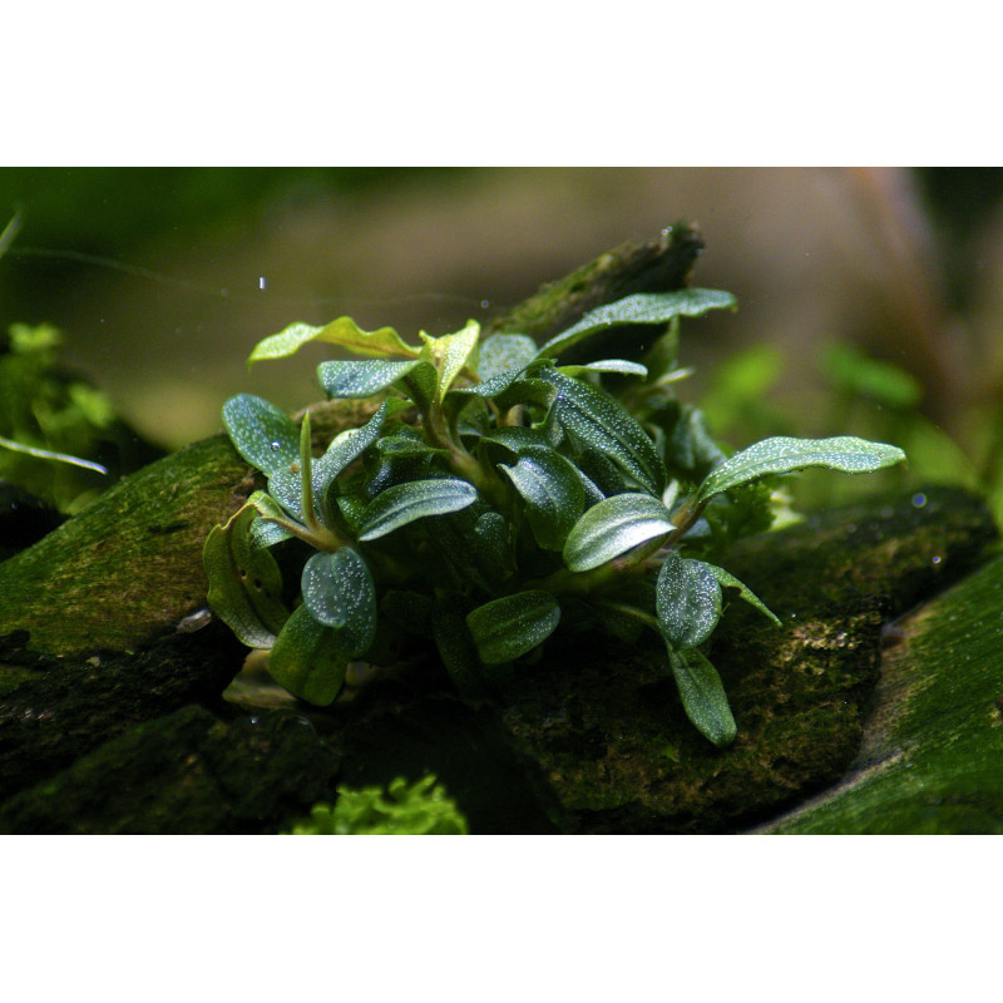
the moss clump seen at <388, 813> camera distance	10.7 centimeters
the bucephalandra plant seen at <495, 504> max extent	7.6 centimeters
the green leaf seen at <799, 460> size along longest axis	2.0 centimeters
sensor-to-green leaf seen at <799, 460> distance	11.7 centimeters
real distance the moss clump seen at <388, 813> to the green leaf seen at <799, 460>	5.4 centimeters
